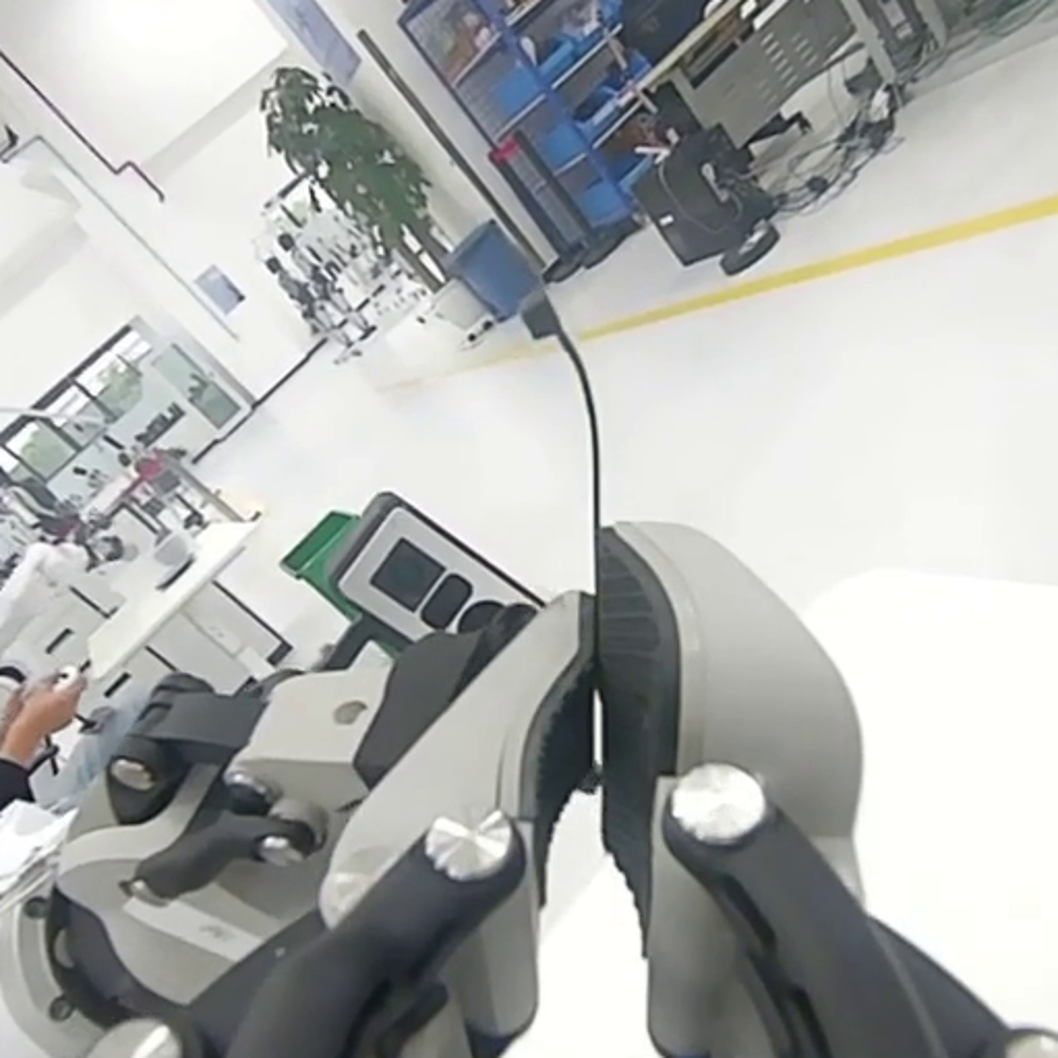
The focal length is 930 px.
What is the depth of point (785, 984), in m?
0.074
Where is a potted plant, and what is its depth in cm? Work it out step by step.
Pixel: (313, 127)
Edge pixels: (267, 86), (436, 239)
Size in pixels = √((436 - 267)² + (239 - 86)²) = 228 px
True size ≈ 121.7 cm
Distance = focal length × true size / size in pixels = 930 × 121.7 / 228 = 496.4 cm
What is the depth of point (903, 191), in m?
2.959
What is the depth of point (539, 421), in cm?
363.9
